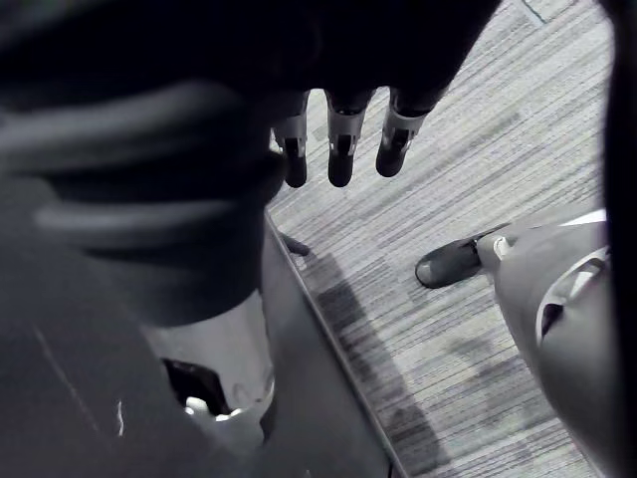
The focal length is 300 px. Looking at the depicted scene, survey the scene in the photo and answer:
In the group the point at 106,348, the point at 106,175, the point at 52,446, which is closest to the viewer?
the point at 106,175

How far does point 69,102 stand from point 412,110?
11.0cm

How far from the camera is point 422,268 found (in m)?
0.578

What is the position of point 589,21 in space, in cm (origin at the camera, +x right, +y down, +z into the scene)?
(49.6, -40.3, 51.0)

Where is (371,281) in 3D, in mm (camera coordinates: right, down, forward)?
(130, 67, 629)

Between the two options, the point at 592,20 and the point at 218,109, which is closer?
the point at 218,109

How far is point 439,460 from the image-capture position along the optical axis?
1.809ft

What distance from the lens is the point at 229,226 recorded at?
5.3 cm

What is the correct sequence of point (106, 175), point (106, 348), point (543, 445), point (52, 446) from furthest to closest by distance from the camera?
point (543, 445) → point (106, 348) → point (52, 446) → point (106, 175)

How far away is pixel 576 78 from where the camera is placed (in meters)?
0.514

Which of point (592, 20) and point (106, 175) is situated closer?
point (106, 175)

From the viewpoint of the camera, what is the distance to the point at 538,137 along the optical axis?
532 millimetres

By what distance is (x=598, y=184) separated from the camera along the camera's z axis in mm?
494

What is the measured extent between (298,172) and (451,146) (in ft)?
1.770

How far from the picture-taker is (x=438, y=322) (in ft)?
1.873

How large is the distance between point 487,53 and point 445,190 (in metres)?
0.274

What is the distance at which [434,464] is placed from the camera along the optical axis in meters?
0.554

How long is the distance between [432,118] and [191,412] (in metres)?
0.673

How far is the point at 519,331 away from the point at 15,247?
0.273 meters

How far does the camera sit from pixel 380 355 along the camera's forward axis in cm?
61.0

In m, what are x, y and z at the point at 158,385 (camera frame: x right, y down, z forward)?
(-0.075, 0.068, 0.149)

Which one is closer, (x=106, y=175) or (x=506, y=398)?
(x=106, y=175)

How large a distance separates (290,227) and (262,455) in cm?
56.7
